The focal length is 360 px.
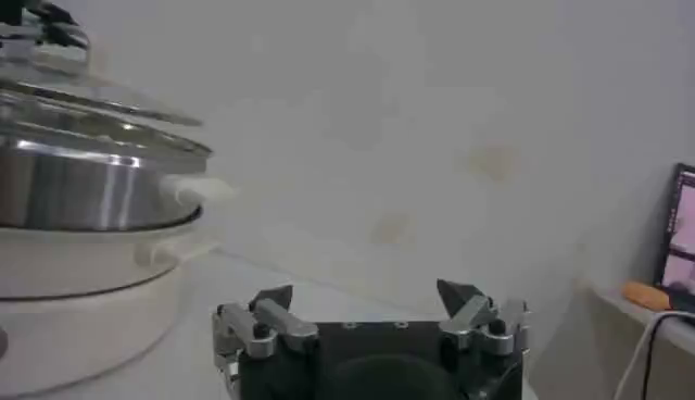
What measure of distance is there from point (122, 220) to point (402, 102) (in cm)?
49.5

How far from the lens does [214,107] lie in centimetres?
68.1

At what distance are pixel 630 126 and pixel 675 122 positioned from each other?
0.255ft

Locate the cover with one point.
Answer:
(104,100)

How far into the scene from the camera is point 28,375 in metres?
0.279

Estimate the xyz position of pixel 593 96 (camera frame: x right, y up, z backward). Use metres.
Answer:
(0.433, 0.194, -0.623)

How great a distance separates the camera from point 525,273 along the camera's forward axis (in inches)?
26.52

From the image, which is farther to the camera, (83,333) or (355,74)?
(355,74)

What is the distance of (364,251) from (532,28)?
498mm

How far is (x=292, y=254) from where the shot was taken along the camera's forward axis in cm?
69.3

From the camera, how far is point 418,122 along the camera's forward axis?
2.121 feet

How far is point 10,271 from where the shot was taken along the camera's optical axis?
0.832 ft

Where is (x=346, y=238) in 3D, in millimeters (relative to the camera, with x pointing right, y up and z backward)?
(-6, -64, -683)

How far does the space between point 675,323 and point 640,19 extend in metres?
0.499

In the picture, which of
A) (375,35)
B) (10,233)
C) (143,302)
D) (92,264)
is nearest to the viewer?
(10,233)

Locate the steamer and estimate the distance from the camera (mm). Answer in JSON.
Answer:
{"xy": [93, 179], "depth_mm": 267}

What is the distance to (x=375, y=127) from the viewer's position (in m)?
0.653

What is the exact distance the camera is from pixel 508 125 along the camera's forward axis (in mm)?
638

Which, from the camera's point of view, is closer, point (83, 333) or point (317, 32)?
point (83, 333)
